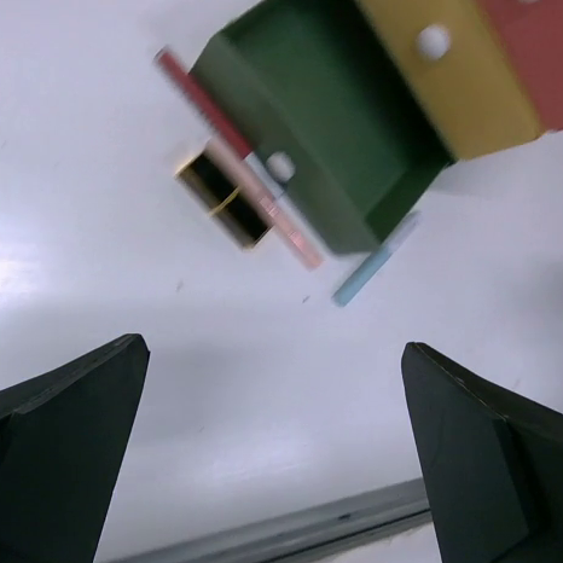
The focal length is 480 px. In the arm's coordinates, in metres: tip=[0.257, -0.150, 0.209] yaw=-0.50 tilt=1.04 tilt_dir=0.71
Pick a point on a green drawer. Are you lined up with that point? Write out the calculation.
Green drawer: at (300, 71)
Spot straight below the gripper: (130, 332)
Error right in the image ≈ 0.127 m
Error up in the image ≈ 0.213 m
Image right, in the arm's axes = (cos(yaw), sin(yaw)) = (cos(-0.50), sin(-0.50)) = (0.878, -0.479)
Image up, in the arm's axes = (-sin(yaw), cos(yaw)) = (0.479, 0.878)
Move = error right × image right + error up × image up = 0.127 × (0.878, -0.479) + 0.213 × (0.479, 0.878) = (0.214, 0.126) m
Goal = tip + move = (0.257, -0.150) + (0.214, 0.126) = (0.471, -0.024) m
Length of the move = √(0.214² + 0.126²) = 0.248 m
Lined up (within 0.02 m)? 0.248 ≥ 0.02, so no
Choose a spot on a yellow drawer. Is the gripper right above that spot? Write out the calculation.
Yellow drawer: at (442, 47)
Spot straight below the gripper: (130, 332)
Error right in the image ≈ 0.168 m
Error up in the image ≈ 0.190 m
Image right, in the arm's axes = (cos(yaw), sin(yaw)) = (cos(-0.50), sin(-0.50)) = (0.878, -0.479)
Image up, in the arm's axes = (-sin(yaw), cos(yaw)) = (0.479, 0.878)
Move = error right × image right + error up × image up = 0.168 × (0.878, -0.479) + 0.190 × (0.479, 0.878) = (0.239, 0.086) m
Goal = tip + move = (0.257, -0.150) + (0.239, 0.086) = (0.496, -0.064) m
Length of the move = √(0.239² + 0.086²) = 0.254 m
Lined up (within 0.02 m)? 0.254 ≥ 0.02, so no
